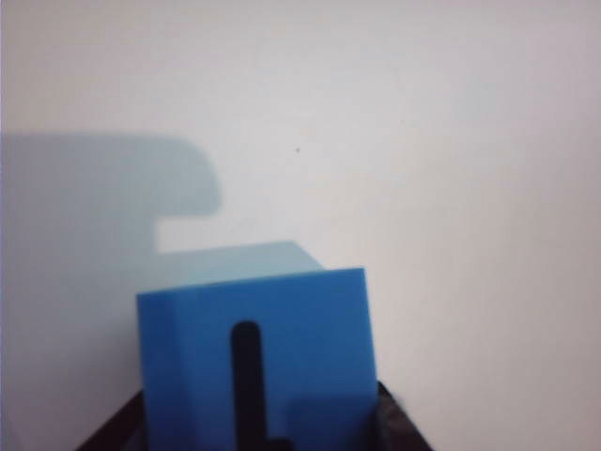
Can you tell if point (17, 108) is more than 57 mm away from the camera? yes
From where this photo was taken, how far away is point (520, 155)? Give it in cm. 16.0 cm
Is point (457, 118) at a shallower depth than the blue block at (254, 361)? no
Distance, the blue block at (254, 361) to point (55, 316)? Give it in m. 0.080 m
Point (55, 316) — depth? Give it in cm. 13.3 cm
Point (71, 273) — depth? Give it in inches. 5.3 in
